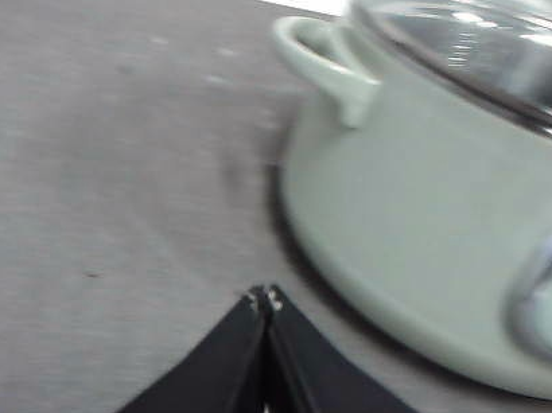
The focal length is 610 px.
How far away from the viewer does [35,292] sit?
0.921 feet

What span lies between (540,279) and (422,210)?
0.052 metres

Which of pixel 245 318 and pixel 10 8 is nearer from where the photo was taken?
pixel 245 318

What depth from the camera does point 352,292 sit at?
30.1 cm

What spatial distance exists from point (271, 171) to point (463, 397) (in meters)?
0.193

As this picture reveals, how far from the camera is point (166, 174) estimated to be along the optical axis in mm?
388

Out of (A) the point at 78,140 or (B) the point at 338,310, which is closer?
(B) the point at 338,310

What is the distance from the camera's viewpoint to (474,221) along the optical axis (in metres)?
0.249

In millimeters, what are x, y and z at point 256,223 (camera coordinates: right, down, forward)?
(-12, 11, 368)

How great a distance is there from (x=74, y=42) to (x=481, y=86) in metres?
0.391

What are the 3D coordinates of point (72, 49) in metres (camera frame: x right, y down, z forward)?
(-0.170, -0.132, 0.504)

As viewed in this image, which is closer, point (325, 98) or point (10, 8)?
point (325, 98)

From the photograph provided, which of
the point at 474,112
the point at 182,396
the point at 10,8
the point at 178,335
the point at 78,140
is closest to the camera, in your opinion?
the point at 182,396

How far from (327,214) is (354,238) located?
20mm

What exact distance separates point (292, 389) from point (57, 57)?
0.458 metres

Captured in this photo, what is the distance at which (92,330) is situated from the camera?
27.2 cm

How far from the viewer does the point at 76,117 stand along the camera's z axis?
41.6 centimetres

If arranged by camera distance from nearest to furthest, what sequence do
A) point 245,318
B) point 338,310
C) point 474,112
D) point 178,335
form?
1. point 245,318
2. point 474,112
3. point 178,335
4. point 338,310

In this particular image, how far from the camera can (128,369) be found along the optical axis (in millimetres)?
261

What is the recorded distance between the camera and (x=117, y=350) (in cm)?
26.7

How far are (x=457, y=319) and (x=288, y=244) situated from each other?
0.118 m

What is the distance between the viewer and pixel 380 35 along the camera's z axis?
26.9 centimetres

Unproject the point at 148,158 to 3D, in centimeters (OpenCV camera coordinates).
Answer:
(-8.3, -3.2, 39.8)
